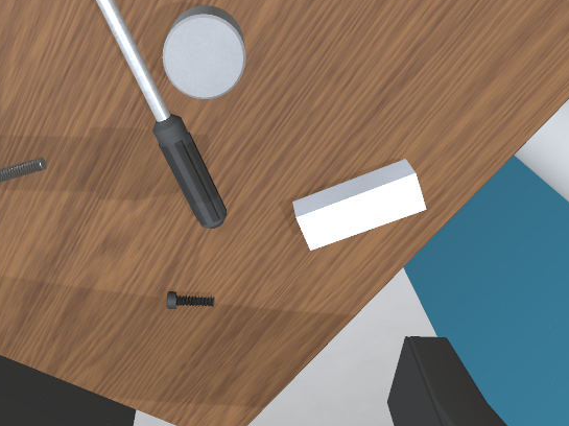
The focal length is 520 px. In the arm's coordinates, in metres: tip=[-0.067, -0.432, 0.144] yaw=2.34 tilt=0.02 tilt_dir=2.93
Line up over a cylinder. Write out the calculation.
Cylinder: at (205, 52)
Going straight down, the gripper lands at: (203, 167)
Gap right in the image ≈ 0.002 m
Gap up in the image ≈ 0.052 m
Image right, in the arm's axes = (cos(yaw), sin(yaw)) = (cos(2.34), sin(2.34)) = (-0.696, 0.718)
Image up, in the arm's axes = (-sin(yaw), cos(yaw)) = (-0.718, -0.696)
Move = gap right × image right + gap up × image up = 0.002 × (-0.696, 0.718) + 0.052 × (-0.718, -0.696) = (-0.039, -0.035) m
Target = tip + move = (-0.067, -0.432) + (-0.039, -0.035) = (-0.106, -0.467) m
Length of the move = √((-0.039)² + (-0.035)²) = 0.052 m
Lined up before moving (within 0.02 m)? 0.052 ≥ 0.02, so no
